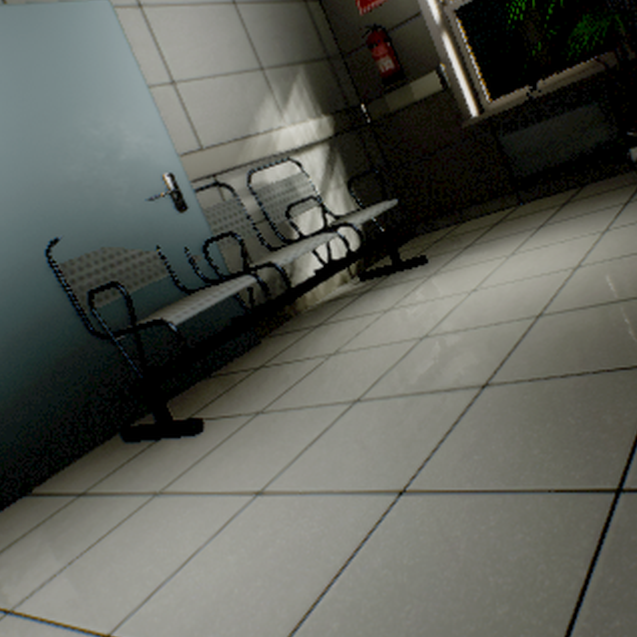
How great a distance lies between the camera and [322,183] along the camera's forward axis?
15.2 feet

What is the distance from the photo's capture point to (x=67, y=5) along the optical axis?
10.2 ft

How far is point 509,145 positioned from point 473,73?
2.19 feet

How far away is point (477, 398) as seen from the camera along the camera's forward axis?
72.3 inches

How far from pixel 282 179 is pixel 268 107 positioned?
64cm

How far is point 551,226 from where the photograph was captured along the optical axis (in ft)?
11.6

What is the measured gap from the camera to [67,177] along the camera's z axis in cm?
304

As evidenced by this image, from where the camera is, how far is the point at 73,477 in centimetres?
284

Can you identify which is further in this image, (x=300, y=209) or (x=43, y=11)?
(x=300, y=209)

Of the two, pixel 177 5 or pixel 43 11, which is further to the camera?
pixel 177 5

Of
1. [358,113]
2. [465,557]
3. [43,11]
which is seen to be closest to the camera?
[465,557]

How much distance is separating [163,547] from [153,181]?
80.7 inches

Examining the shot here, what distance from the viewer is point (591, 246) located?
2798 millimetres

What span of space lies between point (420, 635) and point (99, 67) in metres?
3.04

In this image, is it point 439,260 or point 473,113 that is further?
point 473,113

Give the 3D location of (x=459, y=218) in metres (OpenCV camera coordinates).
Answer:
(1.14, -0.83, 5.02)

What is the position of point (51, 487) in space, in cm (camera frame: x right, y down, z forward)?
(-108, 66, 284)

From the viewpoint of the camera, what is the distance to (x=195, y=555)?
5.60 feet

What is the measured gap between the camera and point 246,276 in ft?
9.81

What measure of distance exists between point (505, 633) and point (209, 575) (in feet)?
2.54

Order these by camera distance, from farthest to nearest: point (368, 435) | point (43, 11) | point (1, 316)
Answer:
point (43, 11)
point (1, 316)
point (368, 435)

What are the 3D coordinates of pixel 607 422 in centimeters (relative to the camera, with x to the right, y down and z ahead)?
(64, 22, 142)

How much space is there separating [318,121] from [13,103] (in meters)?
2.26
